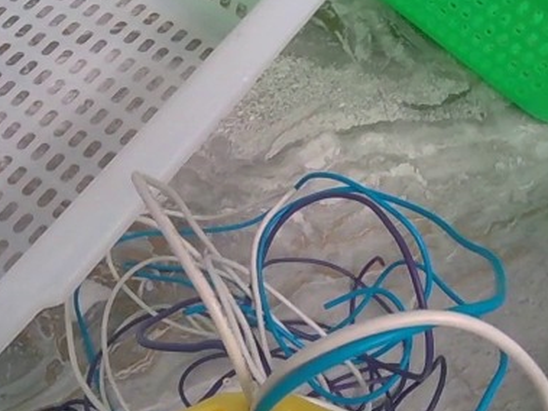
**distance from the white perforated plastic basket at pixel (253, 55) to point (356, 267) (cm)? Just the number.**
12.4

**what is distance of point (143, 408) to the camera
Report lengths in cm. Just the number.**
23.2

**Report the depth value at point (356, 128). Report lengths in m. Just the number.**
0.296

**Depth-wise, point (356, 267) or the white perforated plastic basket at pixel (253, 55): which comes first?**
white perforated plastic basket at pixel (253, 55)

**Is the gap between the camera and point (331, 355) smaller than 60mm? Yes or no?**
no

